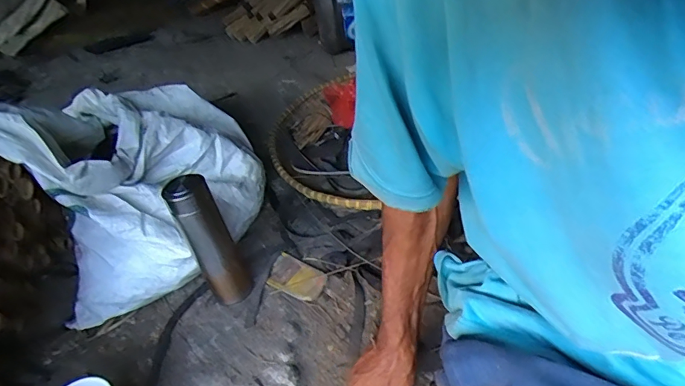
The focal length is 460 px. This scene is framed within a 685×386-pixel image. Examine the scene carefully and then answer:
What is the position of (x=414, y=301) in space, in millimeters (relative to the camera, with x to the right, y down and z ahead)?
(78, 117, 499)

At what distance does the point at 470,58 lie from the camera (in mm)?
213

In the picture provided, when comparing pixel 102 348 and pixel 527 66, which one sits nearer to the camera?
pixel 527 66

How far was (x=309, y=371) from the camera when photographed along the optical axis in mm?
649

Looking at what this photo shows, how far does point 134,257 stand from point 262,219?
240 millimetres

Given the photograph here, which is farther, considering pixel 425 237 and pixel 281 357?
pixel 281 357

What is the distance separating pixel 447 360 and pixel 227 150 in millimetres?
606

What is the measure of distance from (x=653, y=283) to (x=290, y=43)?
135.9 cm

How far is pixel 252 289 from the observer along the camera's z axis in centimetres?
75.0

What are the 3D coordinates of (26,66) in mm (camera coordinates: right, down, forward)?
(-922, -369, 1355)

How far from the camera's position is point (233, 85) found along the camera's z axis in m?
1.276

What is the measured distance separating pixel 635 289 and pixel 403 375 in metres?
0.324

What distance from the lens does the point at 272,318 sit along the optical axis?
0.713 m

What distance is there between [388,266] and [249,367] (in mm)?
295

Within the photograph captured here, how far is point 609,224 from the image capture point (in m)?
0.221

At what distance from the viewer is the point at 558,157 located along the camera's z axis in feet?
0.712

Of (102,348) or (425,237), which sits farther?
(102,348)

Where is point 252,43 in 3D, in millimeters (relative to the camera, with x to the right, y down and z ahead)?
(-284, -469, 1459)

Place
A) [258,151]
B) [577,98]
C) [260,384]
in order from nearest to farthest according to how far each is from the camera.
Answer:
[577,98]
[260,384]
[258,151]

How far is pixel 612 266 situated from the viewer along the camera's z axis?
0.238 meters

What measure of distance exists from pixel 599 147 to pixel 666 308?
0.100 meters

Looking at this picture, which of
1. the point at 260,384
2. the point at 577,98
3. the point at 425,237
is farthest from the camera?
the point at 260,384

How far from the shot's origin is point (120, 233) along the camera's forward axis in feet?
2.220
